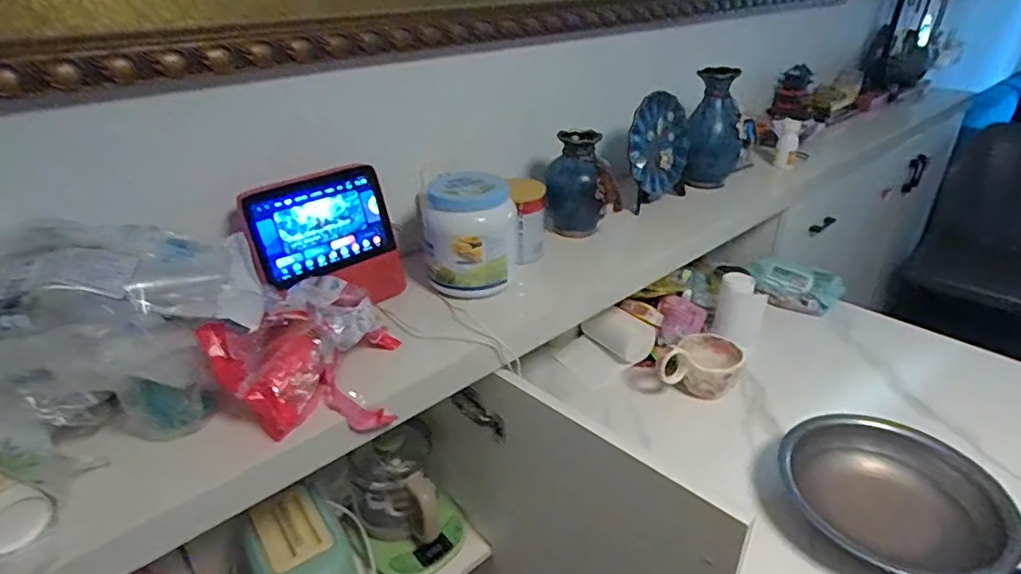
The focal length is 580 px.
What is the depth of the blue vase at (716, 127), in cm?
124.8
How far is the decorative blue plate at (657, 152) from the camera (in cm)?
118.4
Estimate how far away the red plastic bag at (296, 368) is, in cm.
68.8
